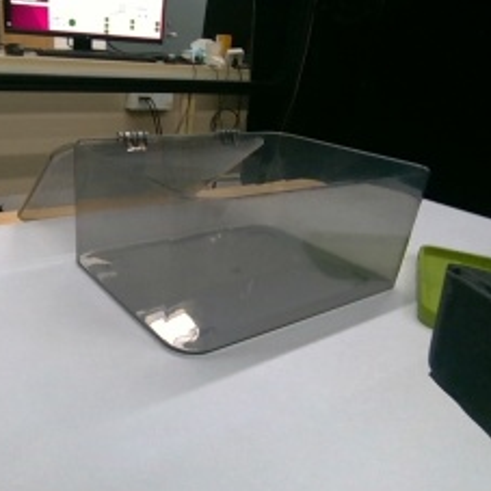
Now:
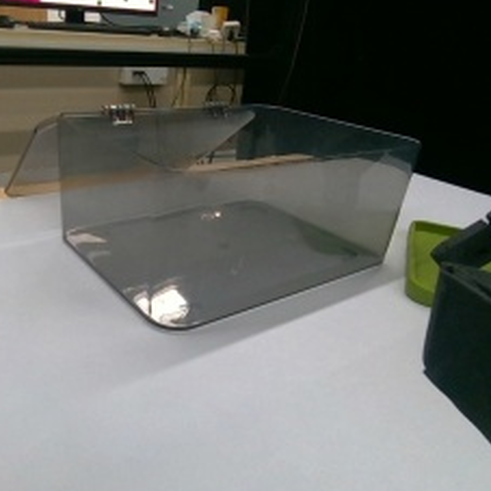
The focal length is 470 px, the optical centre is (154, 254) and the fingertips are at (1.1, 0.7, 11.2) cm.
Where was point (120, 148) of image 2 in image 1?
[134, 173]
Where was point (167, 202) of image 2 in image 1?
[184, 226]
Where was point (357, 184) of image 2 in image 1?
[367, 210]
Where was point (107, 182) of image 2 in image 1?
[123, 207]
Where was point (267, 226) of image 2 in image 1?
[279, 250]
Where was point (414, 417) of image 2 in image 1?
[432, 444]
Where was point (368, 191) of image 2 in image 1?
[378, 216]
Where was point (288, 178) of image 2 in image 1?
[301, 204]
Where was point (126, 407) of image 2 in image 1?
[144, 432]
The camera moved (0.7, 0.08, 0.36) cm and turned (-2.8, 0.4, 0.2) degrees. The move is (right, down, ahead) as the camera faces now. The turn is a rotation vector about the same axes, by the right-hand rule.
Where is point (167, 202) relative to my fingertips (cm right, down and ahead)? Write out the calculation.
Same point in image 1: (184, 226)
Lens distortion: small
Corrected for the turn = (184, 226) rotated by (2.8, -0.4, -0.2) degrees = (181, 203)
Shift in x = 181 - 167 = 14 px
Pixels from centre = 181 - 154 = 27 px
Depth = (focal length × move right - pixels from centre × move ahead) / shift = (470 × 0.7 - 27 × 0.36) / 14 = (329 - 9.72) / 14 = 319.28 / 14 = 22.8 cm
Right of the camera = (x - centre x) × depth / focal length = (167 - 154) × 22.8 / 470 = 0.6 cm
Down from the camera = (y - centre y) × depth / focal length = (202 - 254) × 22.8 / 470 = -2.5 cm
Offset = (right, down, depth) - fingertips = (0.6, -2.5, 22.8) - (1.1, 0.7, 11.2) = (-0.5, -3.2, 11.6) cm
Would the fingertips close on that exact spot? no
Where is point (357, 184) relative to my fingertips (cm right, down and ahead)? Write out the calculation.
Same point in image 1: (367, 210)
Lens distortion: small
Corrected for the turn = (367, 210) rotated by (2.8, -0.4, -0.2) degrees = (364, 186)
Shift in x = 364 - 357 = 7 px, too small to triangulate
Depth ≈ 30.8 cm
Right of the camera = (x - centre x) × depth / focal length = (357 - 154) × 30.8 / 470 = 13.3 cm
Down from the camera = (y - centre y) × depth / focal length = (184 - 254) × 30.8 / 470 = -4.6 cm
Offset = (right, down, depth) - fingertips = (13.3, -4.6, 30.8) - (1.1, 0.7, 11.2) = (12.2, -5.3, 19.6) cm
Would the fingertips close on that exact spot? no
